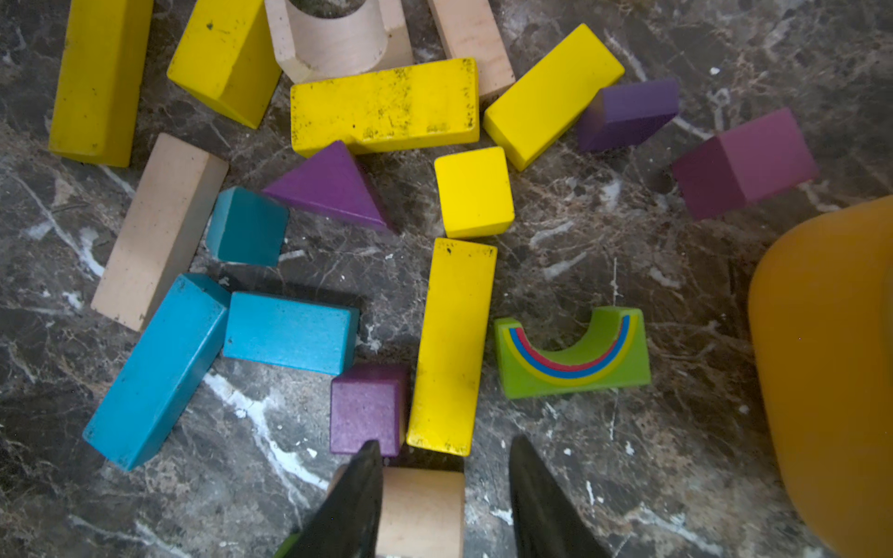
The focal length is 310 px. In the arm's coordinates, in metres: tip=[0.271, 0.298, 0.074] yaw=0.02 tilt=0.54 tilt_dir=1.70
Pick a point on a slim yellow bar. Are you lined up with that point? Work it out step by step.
Slim yellow bar: pixel (451, 344)
Spot straight below the gripper: (452, 404)
Offset right in the image ~ 0.000 m
Offset up in the image ~ 0.025 m
Image right, in the arm's axes = (cos(yaw), sin(yaw)) = (cos(0.02), sin(0.02)) = (1.000, 0.020)
Image up, in the arm's axes = (-sin(yaw), cos(yaw)) = (-0.020, 1.000)
Move = offset right * image right + offset up * image up = 0.000 * (1.000, 0.020) + 0.025 * (-0.020, 1.000) = (-0.001, 0.025) m
Goal = tip + move = (0.271, 0.298) + (-0.001, 0.025) = (0.270, 0.323) m
Length of the move = sqrt((-0.001)**2 + 0.025**2) = 0.025 m
Lined up (within 0.02 m)? 0.025 >= 0.02, so no
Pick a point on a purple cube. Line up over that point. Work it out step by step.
Purple cube: pixel (366, 408)
Spot straight below the gripper: (452, 404)
Offset right in the image ~ -0.035 m
Offset up in the image ~ 0.002 m
Image right, in the arm's axes = (cos(yaw), sin(yaw)) = (cos(0.02), sin(0.02)) = (1.000, 0.020)
Image up, in the arm's axes = (-sin(yaw), cos(yaw)) = (-0.020, 1.000)
Move = offset right * image right + offset up * image up = -0.035 * (1.000, 0.020) + 0.002 * (-0.020, 1.000) = (-0.035, 0.001) m
Goal = tip + move = (0.271, 0.298) + (-0.035, 0.001) = (0.236, 0.299) m
Length of the move = sqrt((-0.035)**2 + 0.001**2) = 0.035 m
Already lined up (within 0.02 m)? 0.035 >= 0.02, so no
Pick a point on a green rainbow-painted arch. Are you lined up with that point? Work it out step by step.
Green rainbow-painted arch: pixel (573, 358)
Spot straight below the gripper: (452, 404)
Offset right in the image ~ 0.051 m
Offset up in the image ~ 0.021 m
Image right, in the arm's axes = (cos(yaw), sin(yaw)) = (cos(0.02), sin(0.02)) = (1.000, 0.020)
Image up, in the arm's axes = (-sin(yaw), cos(yaw)) = (-0.020, 1.000)
Move = offset right * image right + offset up * image up = 0.051 * (1.000, 0.020) + 0.021 * (-0.020, 1.000) = (0.051, 0.022) m
Goal = tip + move = (0.271, 0.298) + (0.051, 0.022) = (0.322, 0.320) m
Length of the move = sqrt(0.051**2 + 0.022**2) = 0.056 m
Lined up (within 0.02 m)? 0.056 >= 0.02, so no
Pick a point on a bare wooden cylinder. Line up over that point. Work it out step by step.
Bare wooden cylinder: pixel (421, 512)
Spot straight below the gripper: (452, 404)
Offset right in the image ~ -0.013 m
Offset up in the image ~ -0.038 m
Image right, in the arm's axes = (cos(yaw), sin(yaw)) = (cos(0.02), sin(0.02)) = (1.000, 0.020)
Image up, in the arm's axes = (-sin(yaw), cos(yaw)) = (-0.020, 1.000)
Move = offset right * image right + offset up * image up = -0.013 * (1.000, 0.020) + (-0.038) * (-0.020, 1.000) = (-0.012, -0.038) m
Goal = tip + move = (0.271, 0.298) + (-0.012, -0.038) = (0.259, 0.260) m
Length of the move = sqrt((-0.012)**2 + (-0.038)**2) = 0.040 m
Already lined up (within 0.02 m)? 0.040 >= 0.02, so no
